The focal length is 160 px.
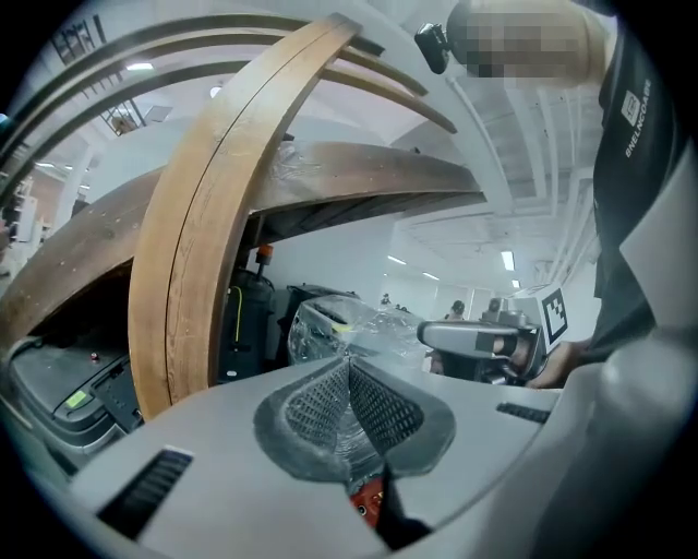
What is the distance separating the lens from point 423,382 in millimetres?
66

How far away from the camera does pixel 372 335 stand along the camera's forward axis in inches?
24.21

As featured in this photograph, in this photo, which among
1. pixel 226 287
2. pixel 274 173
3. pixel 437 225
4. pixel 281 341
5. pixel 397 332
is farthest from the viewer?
pixel 437 225

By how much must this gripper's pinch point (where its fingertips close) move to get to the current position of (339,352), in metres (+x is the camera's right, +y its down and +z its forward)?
(-0.043, 0.220, 0.463)

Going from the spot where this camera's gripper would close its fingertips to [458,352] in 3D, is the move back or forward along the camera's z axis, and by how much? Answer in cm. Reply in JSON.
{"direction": "forward", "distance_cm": 4.0}

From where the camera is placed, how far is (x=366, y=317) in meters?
0.72

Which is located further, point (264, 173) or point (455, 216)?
point (455, 216)

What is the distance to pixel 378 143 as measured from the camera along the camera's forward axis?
2625 mm

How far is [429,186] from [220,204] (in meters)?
0.95

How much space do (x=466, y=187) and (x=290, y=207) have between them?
1.45 metres

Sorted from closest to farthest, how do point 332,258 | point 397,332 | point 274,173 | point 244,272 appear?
point 274,173, point 397,332, point 244,272, point 332,258

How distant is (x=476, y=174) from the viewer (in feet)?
3.88

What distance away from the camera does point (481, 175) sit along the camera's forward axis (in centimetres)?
116.4

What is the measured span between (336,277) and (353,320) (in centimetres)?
147.1

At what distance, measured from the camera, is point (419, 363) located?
804 millimetres

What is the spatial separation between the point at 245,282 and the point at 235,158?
76.7 centimetres

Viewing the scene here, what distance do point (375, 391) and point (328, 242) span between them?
2031 millimetres

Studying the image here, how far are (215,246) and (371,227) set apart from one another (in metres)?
2.40

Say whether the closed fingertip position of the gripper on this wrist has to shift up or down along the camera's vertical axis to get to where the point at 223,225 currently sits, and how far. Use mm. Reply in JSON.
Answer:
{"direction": "up", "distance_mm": 137}

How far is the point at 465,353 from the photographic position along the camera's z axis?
5.78 inches

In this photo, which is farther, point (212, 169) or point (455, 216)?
point (455, 216)

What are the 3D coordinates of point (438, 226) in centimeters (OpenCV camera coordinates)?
(156.8, -89.7, 261.5)

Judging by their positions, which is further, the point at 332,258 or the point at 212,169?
the point at 332,258

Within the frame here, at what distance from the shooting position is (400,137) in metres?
2.84

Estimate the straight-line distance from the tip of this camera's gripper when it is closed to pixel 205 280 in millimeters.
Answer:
263

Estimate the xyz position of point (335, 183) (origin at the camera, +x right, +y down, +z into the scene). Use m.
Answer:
(-0.046, -0.306, 0.495)

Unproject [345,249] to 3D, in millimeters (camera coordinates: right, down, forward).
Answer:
(-56, -378, 2178)
